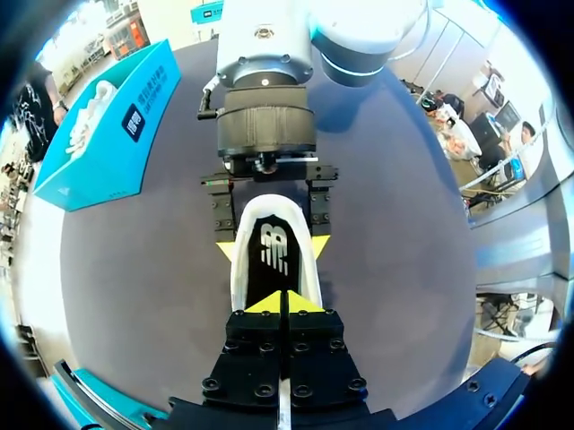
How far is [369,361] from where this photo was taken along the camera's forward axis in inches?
7.88

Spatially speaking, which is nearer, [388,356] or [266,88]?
[266,88]

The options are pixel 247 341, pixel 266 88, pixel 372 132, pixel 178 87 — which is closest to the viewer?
pixel 247 341

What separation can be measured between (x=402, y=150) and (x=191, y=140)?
0.393 m

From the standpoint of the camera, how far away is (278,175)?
0.164m

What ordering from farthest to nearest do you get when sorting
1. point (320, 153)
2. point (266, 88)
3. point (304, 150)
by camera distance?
point (320, 153) → point (266, 88) → point (304, 150)

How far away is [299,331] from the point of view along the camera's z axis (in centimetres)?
6.9

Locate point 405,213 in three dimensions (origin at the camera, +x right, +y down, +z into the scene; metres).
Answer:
(0.197, -0.009, 0.265)

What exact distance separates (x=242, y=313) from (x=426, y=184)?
37.1 cm

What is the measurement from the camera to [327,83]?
34.5 centimetres

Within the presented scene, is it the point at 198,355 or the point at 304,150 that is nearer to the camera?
the point at 304,150

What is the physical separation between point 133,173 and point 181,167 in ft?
0.294

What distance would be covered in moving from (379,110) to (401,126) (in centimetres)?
5.9

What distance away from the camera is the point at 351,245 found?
24.7 cm

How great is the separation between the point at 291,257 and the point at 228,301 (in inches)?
4.09

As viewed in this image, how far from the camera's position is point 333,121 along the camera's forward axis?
308 millimetres

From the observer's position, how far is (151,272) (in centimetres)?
22.1

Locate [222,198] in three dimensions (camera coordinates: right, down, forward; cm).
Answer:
(-6.2, -2.1, 18.1)

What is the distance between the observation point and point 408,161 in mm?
295

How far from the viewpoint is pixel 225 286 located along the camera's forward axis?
22.5 centimetres

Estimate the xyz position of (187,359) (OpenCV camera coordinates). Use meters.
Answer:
(-0.139, 0.201, 0.189)

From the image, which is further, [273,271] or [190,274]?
[190,274]

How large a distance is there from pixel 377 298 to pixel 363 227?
4.11 inches
